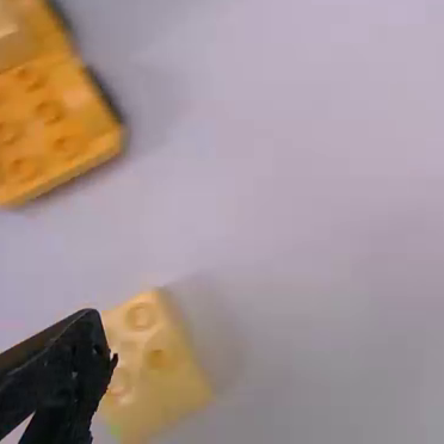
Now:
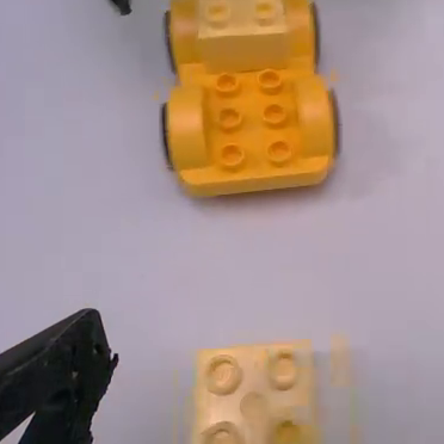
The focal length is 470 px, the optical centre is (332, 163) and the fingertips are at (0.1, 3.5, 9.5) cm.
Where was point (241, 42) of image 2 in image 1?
out of view
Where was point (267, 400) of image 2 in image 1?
[137, 340]
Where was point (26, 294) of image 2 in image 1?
out of view
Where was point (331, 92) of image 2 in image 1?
[88, 68]
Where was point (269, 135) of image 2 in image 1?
[48, 134]
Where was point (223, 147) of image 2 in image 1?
[10, 163]
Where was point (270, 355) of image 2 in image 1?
[126, 309]
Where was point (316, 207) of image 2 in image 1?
[127, 171]
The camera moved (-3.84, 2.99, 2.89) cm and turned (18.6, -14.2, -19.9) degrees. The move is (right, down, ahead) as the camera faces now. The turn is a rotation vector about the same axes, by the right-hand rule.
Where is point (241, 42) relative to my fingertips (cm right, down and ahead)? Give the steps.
Same point in image 1: out of view, so can't triangulate
Depth by eye ≈ 16.7 cm
Right of the camera = (x - centre x) × depth / focal length = (241 - 332) × 16.7 / 470 = -3.2 cm
Down from the camera = (y - centre y) × depth / focal length = (42 - 163) × 16.7 / 470 = -4.3 cm
From the fingertips = (right, down, depth) - fingertips = (-3.2, -4.3, 16.7) - (0.1, 3.5, 9.5) = (-3.3, -7.8, 7.2) cm
If I closed now, would that point be between the fingertips? no
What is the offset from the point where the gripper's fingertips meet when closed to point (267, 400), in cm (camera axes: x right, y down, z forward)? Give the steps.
Same point in image 1: (137, 340)
Lens distortion: small
Corrected for the turn = (137, 340) rotated by (-18.6, 14.2, 19.9) degrees = (164, 446)
Parallax in x = 164 - 267 = -103 px
Pixels from centre = 164 - 332 = -168 px
Depth = (focal length × move right - pixels from centre × move ahead) / parallax = (470 × (-3.84) - (-168) × 2.89) / (-103) = (-1804.8 - (-485.52)) / (-103) = -1319.28 / (-103) = 12.8 cm
Right of the camera = (x - centre x) × depth / focal length = (267 - 332) × 12.8 / 470 = -1.8 cm
Down from the camera = (y - centre y) × depth / focal length = (400 - 163) × 12.8 / 470 = 6.5 cm
From the fingertips = (right, down, depth) - fingertips = (-1.8, 6.5, 12.8) - (0.1, 3.5, 9.5) = (-1.9, 3.0, 3.3) cm
If I closed now, would that point be between the fingertips? no
